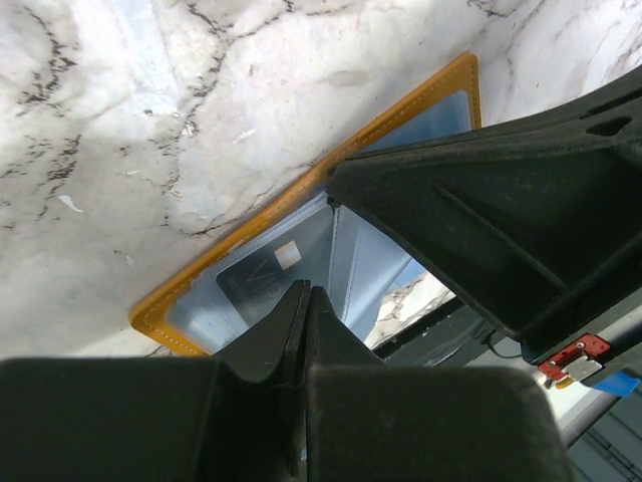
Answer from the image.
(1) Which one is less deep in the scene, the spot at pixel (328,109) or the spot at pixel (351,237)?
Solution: I'd say the spot at pixel (328,109).
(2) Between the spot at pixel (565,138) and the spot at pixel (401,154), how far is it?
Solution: Around 4.5 cm.
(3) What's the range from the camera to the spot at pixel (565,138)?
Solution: The camera is 10.1 cm from the spot at pixel (565,138).
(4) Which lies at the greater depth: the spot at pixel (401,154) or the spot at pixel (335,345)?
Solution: It would be the spot at pixel (401,154).
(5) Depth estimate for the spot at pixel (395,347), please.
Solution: About 29.4 cm.
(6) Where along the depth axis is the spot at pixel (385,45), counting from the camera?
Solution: 12.7 cm, roughly.
